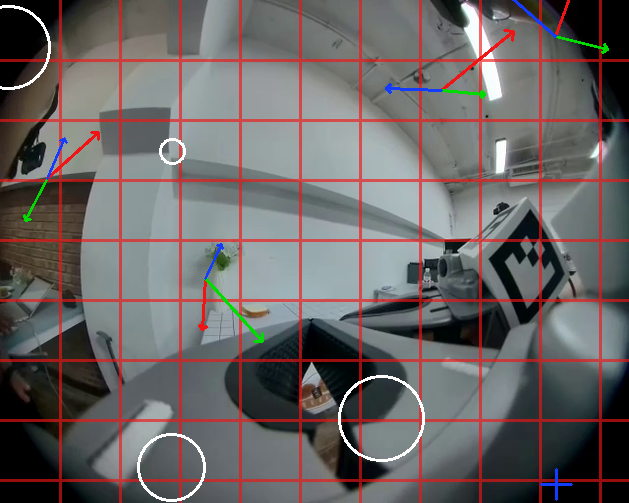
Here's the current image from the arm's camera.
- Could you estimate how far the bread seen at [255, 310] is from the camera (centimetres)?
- Around 64.6 centimeters.
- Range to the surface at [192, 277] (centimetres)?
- Somewhere near 60.3 centimeters.
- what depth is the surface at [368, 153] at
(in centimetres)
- Its depth is about 114.6 centimeters.
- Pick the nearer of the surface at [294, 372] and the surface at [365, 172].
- I'd say the surface at [294, 372].
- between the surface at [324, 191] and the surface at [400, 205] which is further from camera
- The surface at [400, 205] lies farther out.
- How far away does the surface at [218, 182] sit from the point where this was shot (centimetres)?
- Around 67.4 centimeters.
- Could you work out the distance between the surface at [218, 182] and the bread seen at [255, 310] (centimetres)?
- Close to 69.4 centimeters.
